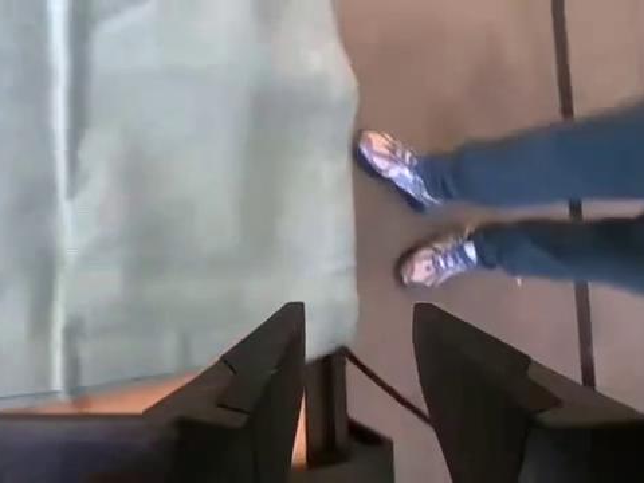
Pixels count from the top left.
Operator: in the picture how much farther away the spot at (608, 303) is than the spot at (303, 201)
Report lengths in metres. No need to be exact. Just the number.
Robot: 1.25
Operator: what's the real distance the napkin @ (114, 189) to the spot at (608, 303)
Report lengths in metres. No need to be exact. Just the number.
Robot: 1.65
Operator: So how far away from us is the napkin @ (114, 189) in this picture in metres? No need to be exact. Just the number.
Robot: 0.15
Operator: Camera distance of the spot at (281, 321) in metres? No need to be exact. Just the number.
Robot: 0.09
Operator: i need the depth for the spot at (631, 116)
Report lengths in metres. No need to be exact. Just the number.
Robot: 0.67
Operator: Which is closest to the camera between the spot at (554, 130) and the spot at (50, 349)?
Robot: spot at (50, 349)
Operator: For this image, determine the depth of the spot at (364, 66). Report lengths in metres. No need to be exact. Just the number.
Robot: 1.05
